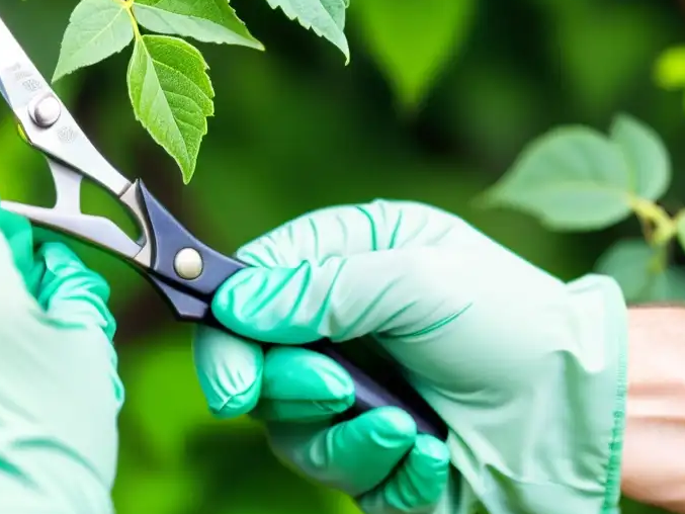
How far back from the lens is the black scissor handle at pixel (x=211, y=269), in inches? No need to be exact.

Looks like 18in.

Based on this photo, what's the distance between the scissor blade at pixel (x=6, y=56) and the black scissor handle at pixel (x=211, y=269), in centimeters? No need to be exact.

Straight line: 9cm.

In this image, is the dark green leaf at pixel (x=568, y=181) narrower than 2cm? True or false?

False

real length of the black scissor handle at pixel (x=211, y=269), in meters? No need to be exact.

About 0.12m.

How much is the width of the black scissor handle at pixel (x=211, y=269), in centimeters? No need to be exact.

I'd estimate 2cm.

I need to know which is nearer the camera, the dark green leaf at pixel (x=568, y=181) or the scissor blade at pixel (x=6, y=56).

It looks like the scissor blade is nearer.

